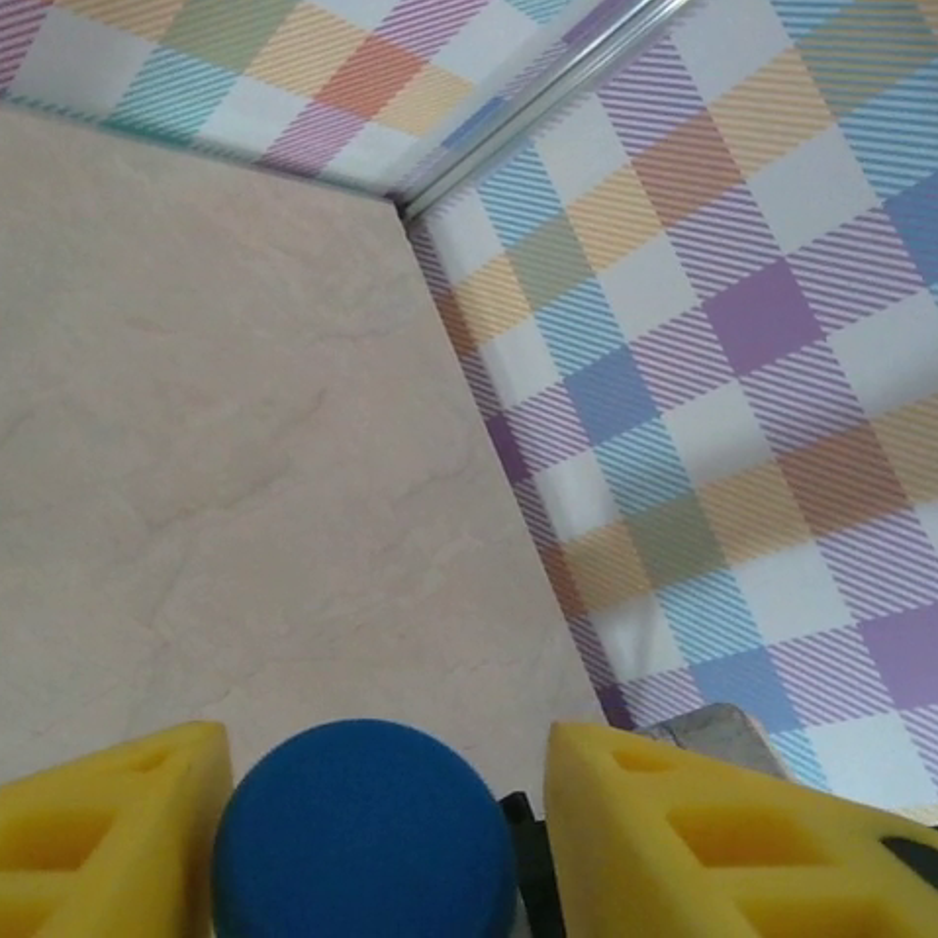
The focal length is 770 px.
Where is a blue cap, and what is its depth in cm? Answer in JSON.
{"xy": [363, 831], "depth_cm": 8.0}
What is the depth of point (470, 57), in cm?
78.1
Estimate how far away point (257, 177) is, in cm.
76.9
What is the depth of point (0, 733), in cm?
41.1
